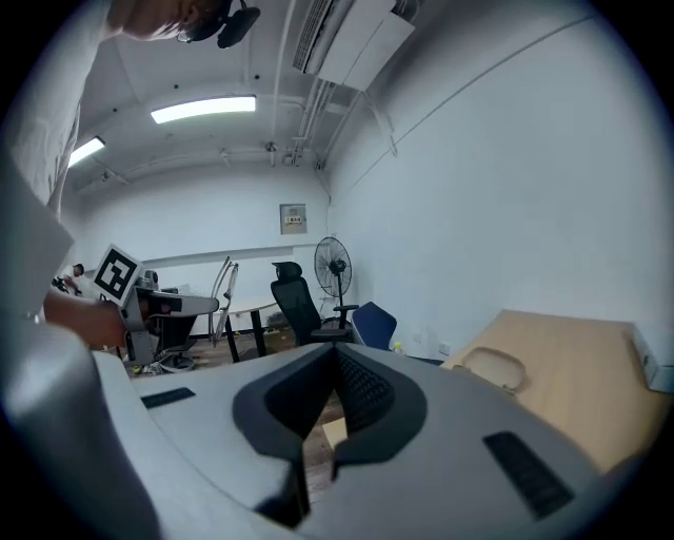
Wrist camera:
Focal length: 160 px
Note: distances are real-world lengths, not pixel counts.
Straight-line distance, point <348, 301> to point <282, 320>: 108 centimetres.
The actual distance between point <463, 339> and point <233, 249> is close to 300 centimetres.
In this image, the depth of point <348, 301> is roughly 253 centimetres.
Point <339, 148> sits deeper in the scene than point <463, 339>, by 133 centimetres.
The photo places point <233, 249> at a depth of 228 centimetres.
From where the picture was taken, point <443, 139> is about 79 centimetres away.
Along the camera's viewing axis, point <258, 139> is 198 centimetres out.
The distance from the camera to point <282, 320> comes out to 234 centimetres.
